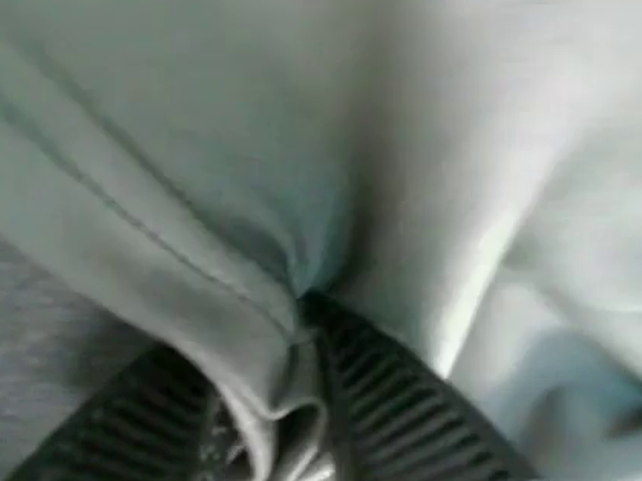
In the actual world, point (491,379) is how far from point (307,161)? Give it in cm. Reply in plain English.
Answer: That's roughly 6.3cm.
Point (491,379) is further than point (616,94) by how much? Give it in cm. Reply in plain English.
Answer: 2.4cm, approximately.
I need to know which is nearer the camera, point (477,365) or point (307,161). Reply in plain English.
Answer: The nearer one is point (307,161).
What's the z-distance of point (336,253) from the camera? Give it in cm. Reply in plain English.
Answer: Depth: 13.3cm.
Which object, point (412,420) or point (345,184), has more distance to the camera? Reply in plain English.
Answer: point (345,184)
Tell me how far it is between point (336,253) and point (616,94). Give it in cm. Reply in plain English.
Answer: Best guess: 5.9cm.
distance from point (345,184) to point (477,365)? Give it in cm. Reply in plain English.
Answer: Approximately 5.0cm.
